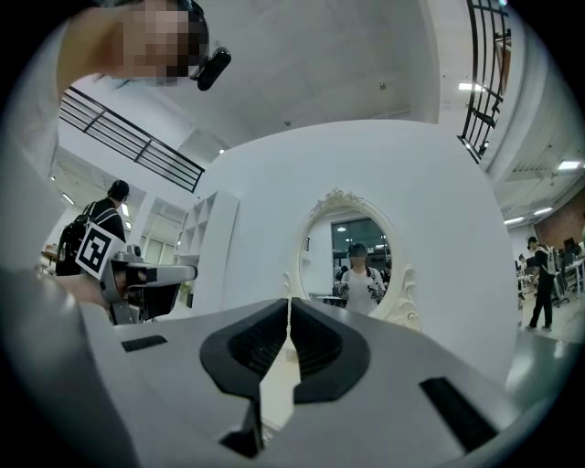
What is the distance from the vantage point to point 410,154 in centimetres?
59.5

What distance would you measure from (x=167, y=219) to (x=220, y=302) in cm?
363.9

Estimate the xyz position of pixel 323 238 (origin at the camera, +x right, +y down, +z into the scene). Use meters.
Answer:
(0.166, 0.035, 0.754)

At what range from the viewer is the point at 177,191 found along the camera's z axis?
2722 mm

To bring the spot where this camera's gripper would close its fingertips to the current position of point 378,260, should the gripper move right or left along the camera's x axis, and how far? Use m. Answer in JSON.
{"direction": "right", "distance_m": 0.395}

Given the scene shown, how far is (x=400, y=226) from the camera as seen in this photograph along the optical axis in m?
0.528

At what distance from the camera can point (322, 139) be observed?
103.5 centimetres

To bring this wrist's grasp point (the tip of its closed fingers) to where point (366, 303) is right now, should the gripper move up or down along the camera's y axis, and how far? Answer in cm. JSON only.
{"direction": "down", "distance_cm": 26.3}

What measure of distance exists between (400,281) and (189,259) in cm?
168.4

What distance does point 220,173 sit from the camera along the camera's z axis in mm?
2187

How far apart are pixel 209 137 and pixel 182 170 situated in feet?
6.083

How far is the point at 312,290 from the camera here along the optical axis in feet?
2.244

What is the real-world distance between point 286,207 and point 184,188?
3.415 m

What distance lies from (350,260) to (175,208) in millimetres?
3848

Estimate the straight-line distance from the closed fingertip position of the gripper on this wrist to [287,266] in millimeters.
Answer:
708

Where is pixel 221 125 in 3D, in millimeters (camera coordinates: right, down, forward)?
(-2397, -3566, 3658)

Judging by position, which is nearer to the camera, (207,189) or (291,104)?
(207,189)

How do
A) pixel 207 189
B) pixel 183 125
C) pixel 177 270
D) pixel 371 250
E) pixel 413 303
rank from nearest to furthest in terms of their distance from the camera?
pixel 177 270 < pixel 413 303 < pixel 371 250 < pixel 207 189 < pixel 183 125

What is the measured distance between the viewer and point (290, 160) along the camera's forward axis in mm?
1156

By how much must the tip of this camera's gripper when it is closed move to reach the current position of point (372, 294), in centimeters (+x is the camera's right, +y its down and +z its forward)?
(35.3, 22.2, 41.8)

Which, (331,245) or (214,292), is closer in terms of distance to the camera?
(331,245)

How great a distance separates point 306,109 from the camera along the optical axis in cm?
342.9

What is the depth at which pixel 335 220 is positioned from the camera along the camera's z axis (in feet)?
2.440

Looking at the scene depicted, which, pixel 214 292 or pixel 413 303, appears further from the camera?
pixel 214 292

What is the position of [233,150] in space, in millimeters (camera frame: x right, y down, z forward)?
(-1152, -1578, 2328)

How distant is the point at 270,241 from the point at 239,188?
2.997ft

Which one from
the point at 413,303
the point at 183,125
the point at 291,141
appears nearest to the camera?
the point at 413,303
